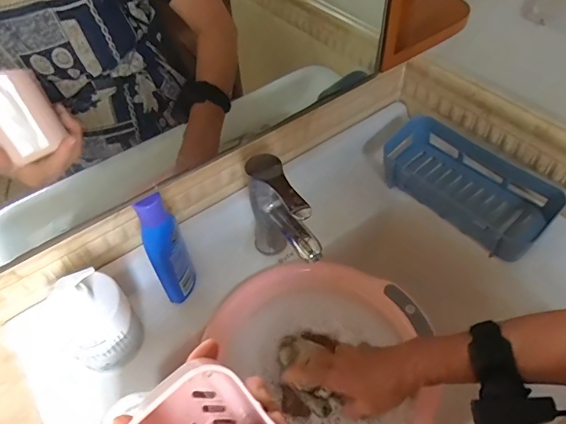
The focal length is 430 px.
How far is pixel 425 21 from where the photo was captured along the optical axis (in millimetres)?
639

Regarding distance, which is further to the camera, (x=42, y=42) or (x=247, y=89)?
(x=247, y=89)

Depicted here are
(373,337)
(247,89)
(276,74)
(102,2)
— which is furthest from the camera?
(247,89)

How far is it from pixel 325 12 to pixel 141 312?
0.69 metres

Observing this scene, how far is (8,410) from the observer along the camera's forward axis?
0.65 meters

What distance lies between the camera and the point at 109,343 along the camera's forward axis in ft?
1.58

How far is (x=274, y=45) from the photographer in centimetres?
112.3

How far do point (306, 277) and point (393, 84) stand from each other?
1.312ft

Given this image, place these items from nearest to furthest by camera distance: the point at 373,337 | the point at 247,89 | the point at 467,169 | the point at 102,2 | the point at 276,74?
the point at 373,337, the point at 102,2, the point at 467,169, the point at 276,74, the point at 247,89

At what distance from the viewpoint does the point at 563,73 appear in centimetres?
58.3

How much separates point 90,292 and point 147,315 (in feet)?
0.47

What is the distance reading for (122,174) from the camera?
806 millimetres

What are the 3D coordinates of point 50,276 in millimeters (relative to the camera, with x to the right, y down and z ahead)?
(-294, 81, 540)

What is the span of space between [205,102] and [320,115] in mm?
191

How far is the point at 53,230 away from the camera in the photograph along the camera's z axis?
0.70 m

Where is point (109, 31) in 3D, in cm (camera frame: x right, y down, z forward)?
(-27.6, -28.6, 67.8)

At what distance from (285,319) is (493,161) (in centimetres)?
40.9

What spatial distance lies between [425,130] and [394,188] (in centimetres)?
11.4

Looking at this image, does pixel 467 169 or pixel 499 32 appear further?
pixel 467 169

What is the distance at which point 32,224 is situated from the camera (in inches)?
26.77

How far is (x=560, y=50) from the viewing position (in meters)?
0.56

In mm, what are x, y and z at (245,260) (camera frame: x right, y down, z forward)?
(-57, 75, 656)

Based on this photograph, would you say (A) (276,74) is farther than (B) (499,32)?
Yes
